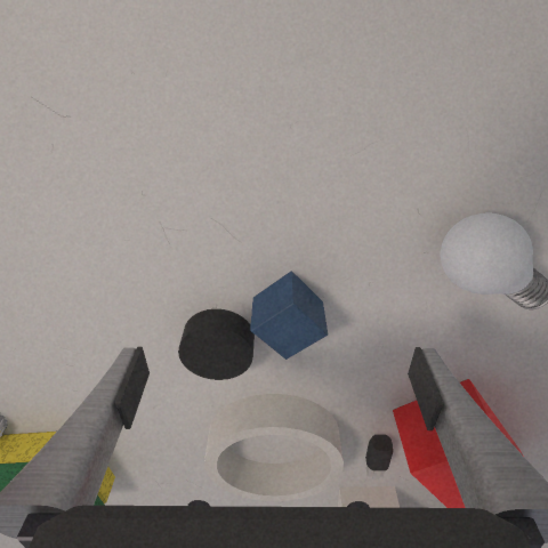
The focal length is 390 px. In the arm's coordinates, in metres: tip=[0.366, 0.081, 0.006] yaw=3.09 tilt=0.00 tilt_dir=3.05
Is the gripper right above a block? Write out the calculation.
Block: pixel (288, 316)
Where the gripper would land: (277, 268)
Offset right in the picture ≈ 0.004 m
Offset up in the picture ≈ -0.009 m
Picture right, in the arm's axes = (cos(yaw), sin(yaw)) = (cos(3.09), sin(3.09)) = (-0.999, 0.052)
Picture up, in the arm's axes = (-sin(yaw), cos(yaw)) = (-0.052, -0.999)
Move = offset right × picture right + offset up × picture up = 0.004 × (-0.999, 0.052) + (-0.009) × (-0.052, -0.999) = (-0.004, 0.009) m
Target = tip + move = (0.366, 0.081) + (-0.004, 0.009) = (0.362, 0.090) m
Distance to move = √((-0.004)² + 0.009²) = 0.010 m
Lined up (within 0.02 m)? 0.010 < 0.02, so yes
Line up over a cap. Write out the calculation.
Cap: pixel (217, 345)
Where the gripper would land: (277, 268)
Offset right in the picture ≈ -0.032 m
Offset up in the picture ≈ -0.038 m
Picture right, in the arm's axes = (cos(yaw), sin(yaw)) = (cos(3.09), sin(3.09)) = (-0.999, 0.052)
Picture up, in the arm's axes = (-sin(yaw), cos(yaw)) = (-0.052, -0.999)
Move = offset right × picture right + offset up × picture up = -0.032 × (-0.999, 0.052) + (-0.038) × (-0.052, -0.999) = (0.034, 0.036) m
Target = tip + move = (0.366, 0.081) + (0.034, 0.036) = (0.400, 0.117) m
Distance to move = √(0.034² + 0.036²) = 0.050 m
Lined up to begin with (within 0.02 m)? 0.050 ≥ 0.02, so no
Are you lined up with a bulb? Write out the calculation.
Bulb: pixel (494, 260)
Where the gripper would land: (277, 268)
Offset right in the picture ≈ 0.085 m
Offset up in the picture ≈ 0.026 m
Picture right, in the arm's axes = (cos(yaw), sin(yaw)) = (cos(3.09), sin(3.09)) = (-0.999, 0.052)
Picture up, in the arm's axes = (-sin(yaw), cos(yaw)) = (-0.052, -0.999)
Move = offset right × picture right + offset up × picture up = 0.085 × (-0.999, 0.052) + 0.026 × (-0.052, -0.999) = (-0.086, -0.022) m
Target = tip + move = (0.366, 0.081) + (-0.086, -0.022) = (0.280, 0.059) m
Distance to move = √((-0.086)² + (-0.022)²) = 0.089 m
Lined up (within 0.02 m)? 0.089 ≥ 0.02, so no
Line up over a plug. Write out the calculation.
Plug: pixel (378, 456)
Where the gripper would land: (277, 268)
Offset right in the picture ≈ 0.069 m
Offset up in the picture ≈ -0.147 m
Picture right, in the arm's axes = (cos(yaw), sin(yaw)) = (cos(3.09), sin(3.09)) = (-0.999, 0.052)
Picture up, in the arm's axes = (-sin(yaw), cos(yaw)) = (-0.052, -0.999)
Move = offset right × picture right + offset up × picture up = 0.069 × (-0.999, 0.052) + (-0.147) × (-0.052, -0.999) = (-0.061, 0.150) m
Target = tip + move = (0.366, 0.081) + (-0.061, 0.150) = (0.305, 0.231) m
Distance to move = √((-0.061)² + 0.150²) = 0.162 m
Lined up to begin with (within 0.02 m)? 0.162 ≥ 0.02, so no
